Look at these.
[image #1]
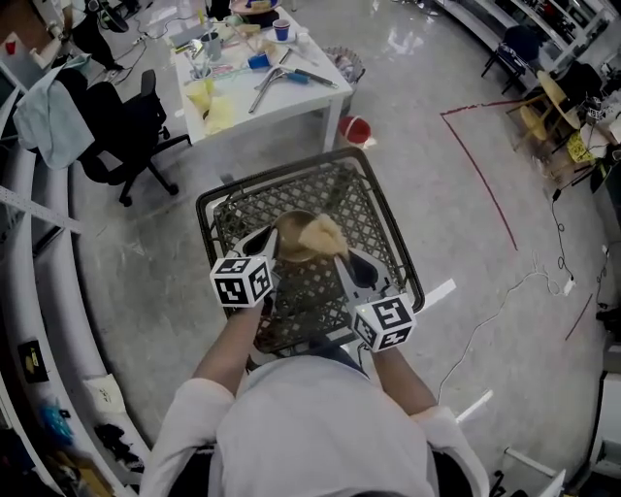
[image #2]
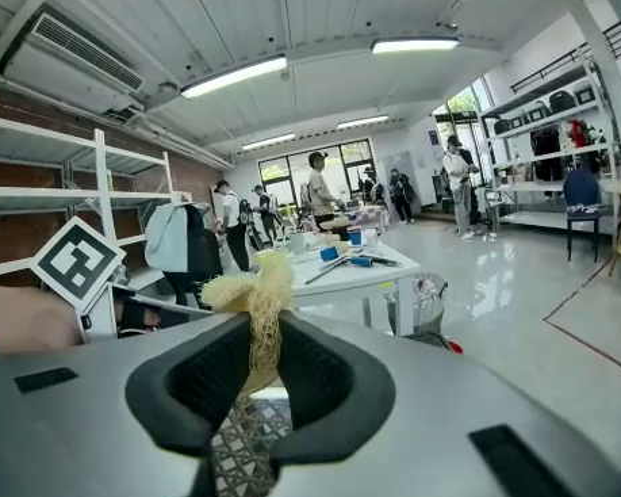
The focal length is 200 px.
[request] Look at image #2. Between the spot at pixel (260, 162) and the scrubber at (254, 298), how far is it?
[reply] 475 centimetres
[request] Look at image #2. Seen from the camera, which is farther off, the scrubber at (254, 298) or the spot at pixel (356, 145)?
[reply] The spot at pixel (356, 145)
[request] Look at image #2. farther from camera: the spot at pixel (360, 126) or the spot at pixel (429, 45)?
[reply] The spot at pixel (360, 126)
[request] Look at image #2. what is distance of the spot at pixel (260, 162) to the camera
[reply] 428 centimetres
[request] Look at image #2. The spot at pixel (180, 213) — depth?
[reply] 92 centimetres
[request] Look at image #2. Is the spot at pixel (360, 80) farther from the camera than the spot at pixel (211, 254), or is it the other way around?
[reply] The spot at pixel (360, 80)
